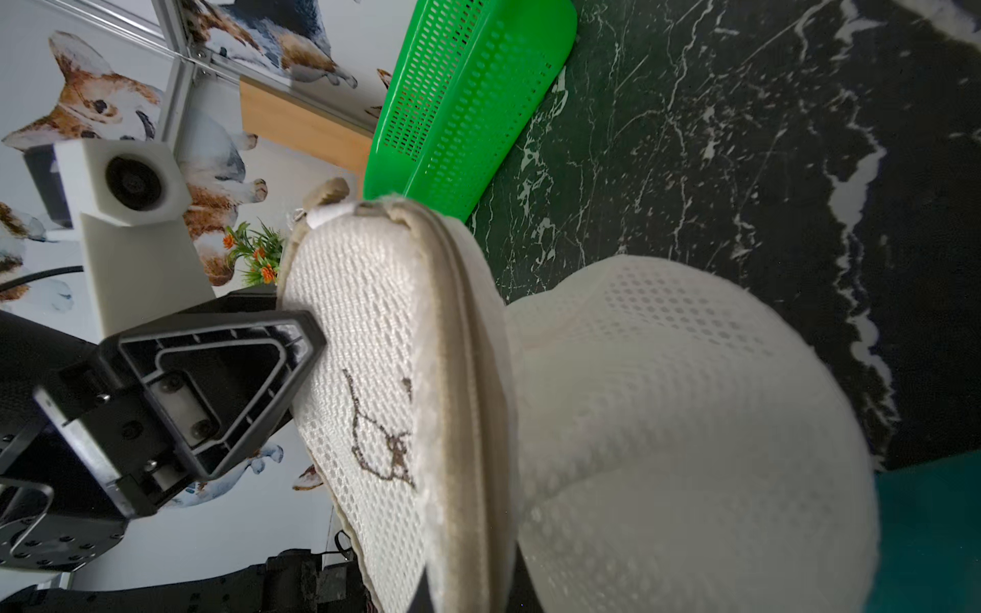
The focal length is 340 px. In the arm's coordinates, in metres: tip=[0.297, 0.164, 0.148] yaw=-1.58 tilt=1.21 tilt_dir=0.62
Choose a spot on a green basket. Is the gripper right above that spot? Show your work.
Green basket: pixel (485, 52)
Where the gripper would land: (721, 492)
Offset right in the image ≈ -0.059 m
Offset up in the image ≈ 0.297 m
Image right, in the arm's axes = (cos(yaw), sin(yaw)) = (cos(-1.58), sin(-1.58)) = (-0.009, -1.000)
Image up, in the arm's axes = (-sin(yaw), cos(yaw)) = (1.000, -0.009)
Move = offset right × image right + offset up × image up = -0.059 × (-0.009, -1.000) + 0.297 × (1.000, -0.009) = (0.298, 0.056) m
Target = tip + move = (0.297, 0.164) + (0.298, 0.056) = (0.595, 0.220) m
Distance to move = √(0.298² + 0.056²) = 0.303 m
Lined up (within 0.02 m)? 0.303 ≥ 0.02, so no
